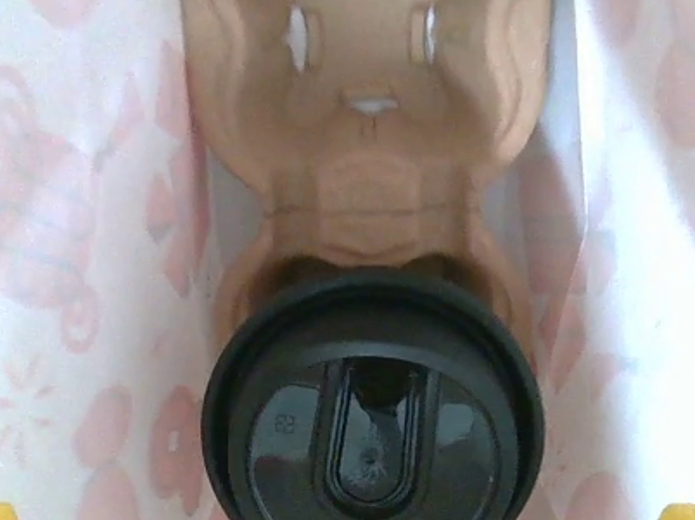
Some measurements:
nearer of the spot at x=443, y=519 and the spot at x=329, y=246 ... the spot at x=443, y=519
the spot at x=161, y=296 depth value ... 7.5 inches
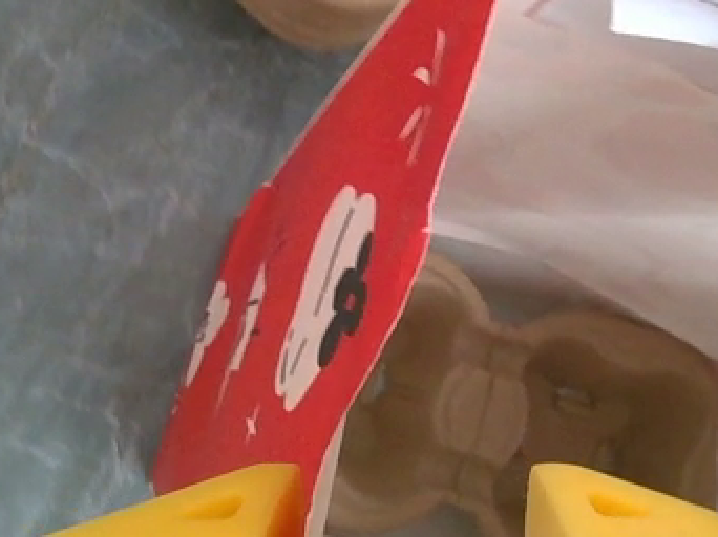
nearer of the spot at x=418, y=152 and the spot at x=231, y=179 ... the spot at x=418, y=152
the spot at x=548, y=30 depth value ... 5.8 inches
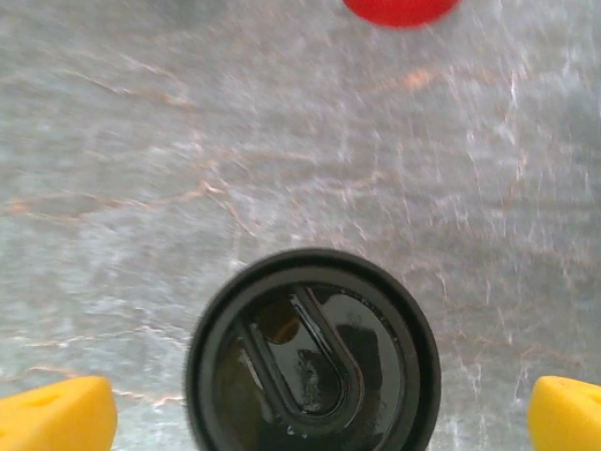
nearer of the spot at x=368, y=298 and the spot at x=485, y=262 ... the spot at x=368, y=298
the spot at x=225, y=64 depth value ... 12.2 inches
